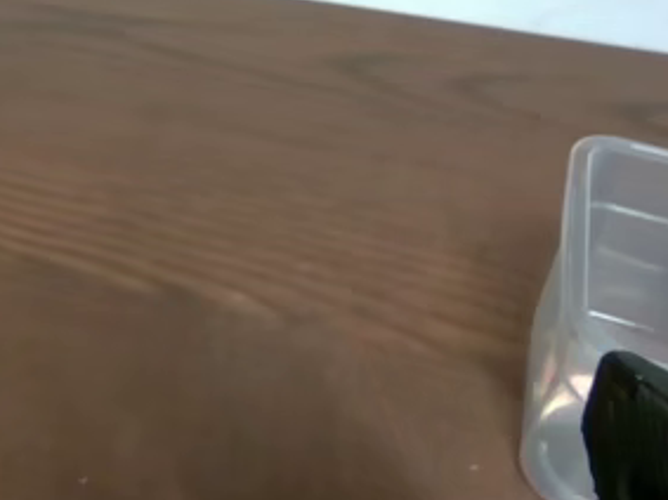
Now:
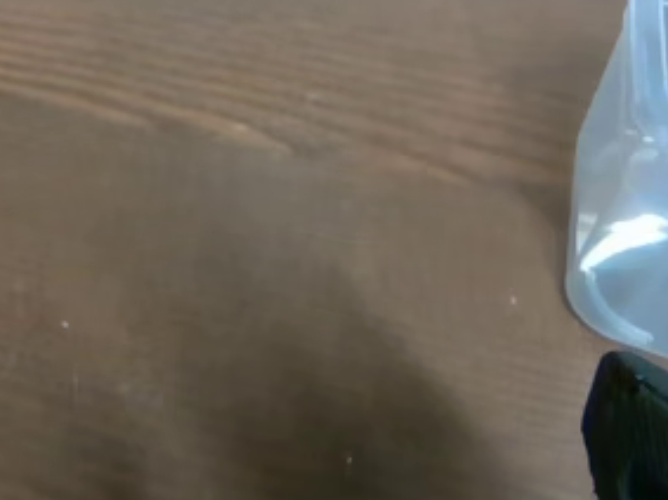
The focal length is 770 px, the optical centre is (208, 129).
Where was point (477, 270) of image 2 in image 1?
[444, 438]
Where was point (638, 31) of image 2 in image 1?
[568, 242]
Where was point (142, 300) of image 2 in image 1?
[152, 460]
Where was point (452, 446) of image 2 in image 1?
out of view
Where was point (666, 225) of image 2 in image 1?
hidden
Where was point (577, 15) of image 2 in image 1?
[537, 193]
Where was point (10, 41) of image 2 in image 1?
[38, 207]
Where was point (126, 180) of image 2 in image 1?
[139, 344]
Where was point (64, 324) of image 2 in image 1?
[84, 481]
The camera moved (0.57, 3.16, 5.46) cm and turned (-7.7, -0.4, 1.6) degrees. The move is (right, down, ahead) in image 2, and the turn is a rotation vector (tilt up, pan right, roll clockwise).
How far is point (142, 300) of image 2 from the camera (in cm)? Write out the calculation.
Match in image 1: (152, 460)
Lens distortion: small
Corrected for the turn = (152, 460) rotated by (7.7, 0.4, -1.6) degrees = (167, 345)
Disparity in y = 345 − 300 = 45 px
Pixels from centre = 345 − 129 = 216 px
Depth = (focal length × move down − pixels from centre × move ahead) ÷ disparity = (770 × 3.16 − 216 × 5.46) ÷ 45 = (2433.2 − 1179.36) ÷ 45 = 1253.84 ÷ 45 = 27.9 cm
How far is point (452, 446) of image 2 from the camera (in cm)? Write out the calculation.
Match in image 1: out of view, so can't triangulate
Depth by eye ≈ 23.6 cm
